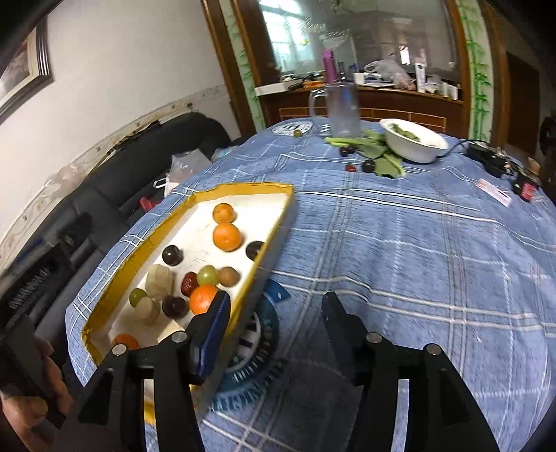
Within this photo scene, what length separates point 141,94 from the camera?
0.896m

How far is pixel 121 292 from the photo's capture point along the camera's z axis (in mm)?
225

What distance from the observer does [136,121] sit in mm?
949

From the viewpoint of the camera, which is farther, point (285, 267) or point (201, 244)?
point (201, 244)

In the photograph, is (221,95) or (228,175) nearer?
(228,175)

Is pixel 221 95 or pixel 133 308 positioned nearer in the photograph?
pixel 133 308

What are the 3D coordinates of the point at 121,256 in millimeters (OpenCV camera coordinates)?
(-258, 29, 291)

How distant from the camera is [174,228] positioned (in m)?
0.314

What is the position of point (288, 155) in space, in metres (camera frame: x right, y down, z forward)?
(0.030, -0.180, 0.434)

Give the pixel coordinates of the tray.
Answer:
(275, 223)

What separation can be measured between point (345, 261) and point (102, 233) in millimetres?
999

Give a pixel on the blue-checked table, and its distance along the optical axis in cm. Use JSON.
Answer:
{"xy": [399, 250], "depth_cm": 20.7}

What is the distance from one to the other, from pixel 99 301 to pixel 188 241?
15.9cm

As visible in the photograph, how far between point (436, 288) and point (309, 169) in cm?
28.3

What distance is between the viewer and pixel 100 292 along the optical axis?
0.804 feet

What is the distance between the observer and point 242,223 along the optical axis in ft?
0.977

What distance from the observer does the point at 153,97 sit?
974mm

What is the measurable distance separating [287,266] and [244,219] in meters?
0.110

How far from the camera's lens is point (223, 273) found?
0.708 feet
